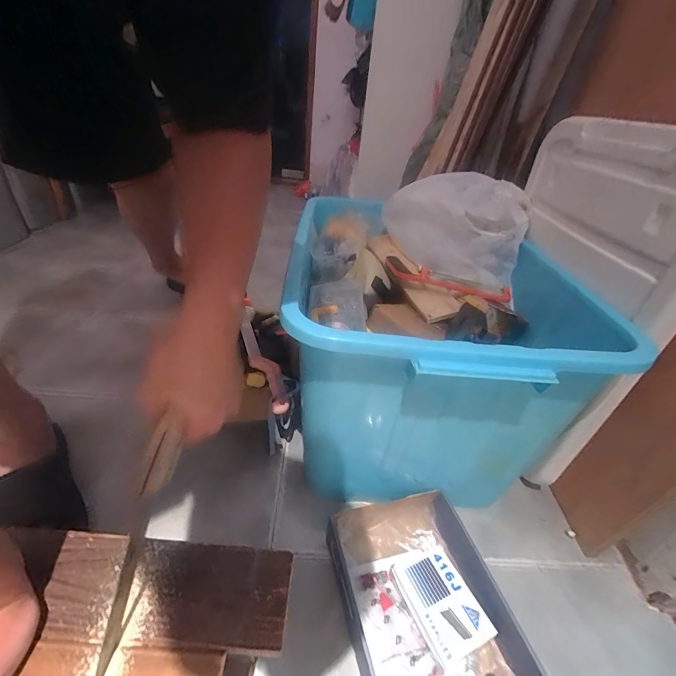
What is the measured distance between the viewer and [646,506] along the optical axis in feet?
1.574

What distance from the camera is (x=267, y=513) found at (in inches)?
23.59

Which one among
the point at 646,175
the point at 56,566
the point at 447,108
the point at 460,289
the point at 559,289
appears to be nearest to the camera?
the point at 56,566

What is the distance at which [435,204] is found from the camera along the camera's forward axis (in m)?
0.683

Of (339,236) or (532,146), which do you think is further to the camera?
(532,146)

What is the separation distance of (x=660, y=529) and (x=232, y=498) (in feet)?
2.141

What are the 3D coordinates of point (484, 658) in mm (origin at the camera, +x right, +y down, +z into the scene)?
(187, 408, 443)

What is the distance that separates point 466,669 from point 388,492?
8.76 inches

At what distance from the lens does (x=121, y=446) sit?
65.3 cm

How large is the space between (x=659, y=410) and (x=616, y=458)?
9.2cm

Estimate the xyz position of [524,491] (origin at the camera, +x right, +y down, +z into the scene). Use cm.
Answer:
(35.0, 28.9, 65.4)

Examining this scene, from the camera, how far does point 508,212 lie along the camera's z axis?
606mm

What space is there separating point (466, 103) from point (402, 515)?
0.861m

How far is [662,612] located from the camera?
50.3 cm

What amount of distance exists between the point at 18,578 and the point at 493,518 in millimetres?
640

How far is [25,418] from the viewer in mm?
539

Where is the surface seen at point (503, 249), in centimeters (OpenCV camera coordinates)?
(31.3, -16.8, 65.7)

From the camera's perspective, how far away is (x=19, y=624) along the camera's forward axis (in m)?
0.280

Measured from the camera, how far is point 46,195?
142.9cm

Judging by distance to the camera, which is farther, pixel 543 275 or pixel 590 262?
pixel 543 275

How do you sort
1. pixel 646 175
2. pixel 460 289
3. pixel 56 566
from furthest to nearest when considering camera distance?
pixel 460 289, pixel 646 175, pixel 56 566

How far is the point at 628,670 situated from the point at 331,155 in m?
2.373

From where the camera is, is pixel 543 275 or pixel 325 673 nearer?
pixel 325 673
